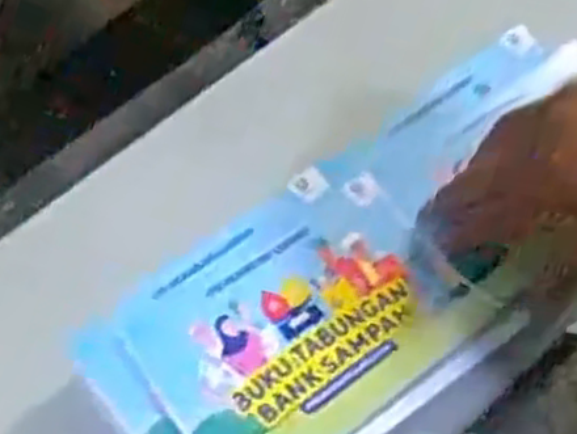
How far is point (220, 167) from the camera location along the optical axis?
58.3 cm

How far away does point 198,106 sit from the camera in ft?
1.927

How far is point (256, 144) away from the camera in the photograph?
59.2 cm

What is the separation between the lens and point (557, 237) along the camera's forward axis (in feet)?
1.555

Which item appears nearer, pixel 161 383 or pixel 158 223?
pixel 161 383

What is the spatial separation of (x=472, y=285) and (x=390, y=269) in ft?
0.139

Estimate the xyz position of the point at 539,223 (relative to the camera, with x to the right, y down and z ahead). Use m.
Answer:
(0.124, 0.003, 0.473)

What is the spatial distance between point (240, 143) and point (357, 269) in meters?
0.139

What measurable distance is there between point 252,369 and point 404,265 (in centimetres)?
9.4

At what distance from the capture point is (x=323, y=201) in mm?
500

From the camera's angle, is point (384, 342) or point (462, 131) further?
point (462, 131)

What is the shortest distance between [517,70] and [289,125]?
5.61 inches

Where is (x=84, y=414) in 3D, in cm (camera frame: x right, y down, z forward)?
(-10.8, 10.5, 52.0)

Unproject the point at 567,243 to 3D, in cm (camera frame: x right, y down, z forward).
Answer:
(13.9, 1.3, 47.5)

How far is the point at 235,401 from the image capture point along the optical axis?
456mm

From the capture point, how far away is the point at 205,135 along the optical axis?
58.5 centimetres

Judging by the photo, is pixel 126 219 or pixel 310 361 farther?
pixel 126 219

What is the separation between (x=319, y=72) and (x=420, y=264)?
17.1 cm

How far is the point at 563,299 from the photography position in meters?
0.474

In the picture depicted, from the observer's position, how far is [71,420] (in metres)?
0.521

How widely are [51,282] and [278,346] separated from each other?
0.156 m
